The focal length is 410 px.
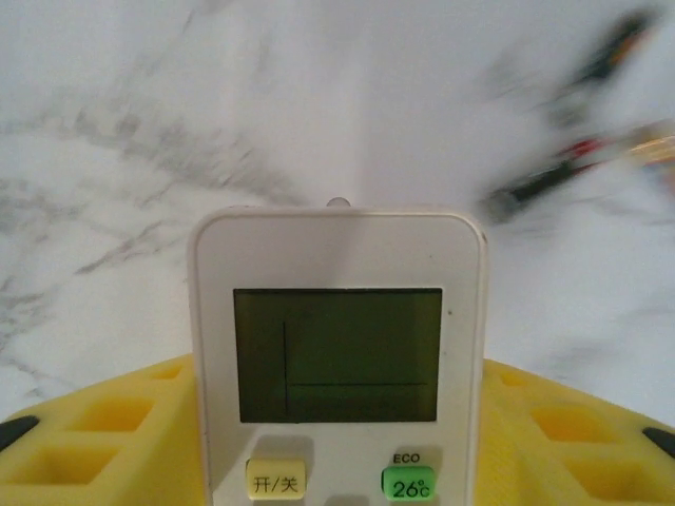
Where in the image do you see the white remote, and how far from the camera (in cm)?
[338,253], 7.3 cm

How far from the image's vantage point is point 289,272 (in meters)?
0.073

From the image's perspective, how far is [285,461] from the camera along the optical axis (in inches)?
3.07

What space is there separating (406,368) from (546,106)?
10.4 centimetres

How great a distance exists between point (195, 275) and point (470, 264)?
0.049 m

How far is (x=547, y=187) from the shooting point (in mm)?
125

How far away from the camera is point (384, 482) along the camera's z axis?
7.8 centimetres

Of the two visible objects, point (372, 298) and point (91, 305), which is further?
point (91, 305)

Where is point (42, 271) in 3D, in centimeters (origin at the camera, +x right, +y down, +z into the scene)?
(-7.8, 0.5, 10.9)

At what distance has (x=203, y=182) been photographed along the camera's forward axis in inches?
4.50

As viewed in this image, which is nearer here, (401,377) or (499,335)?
(401,377)

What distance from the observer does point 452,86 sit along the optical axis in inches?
4.92

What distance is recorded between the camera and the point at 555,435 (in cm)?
6.9

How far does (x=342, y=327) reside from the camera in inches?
2.94

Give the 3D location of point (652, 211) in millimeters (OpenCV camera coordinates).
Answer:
(112, -14, 144)

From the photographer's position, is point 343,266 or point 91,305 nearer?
point 343,266

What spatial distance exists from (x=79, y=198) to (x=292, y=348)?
76 mm

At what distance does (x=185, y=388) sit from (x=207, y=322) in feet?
0.044
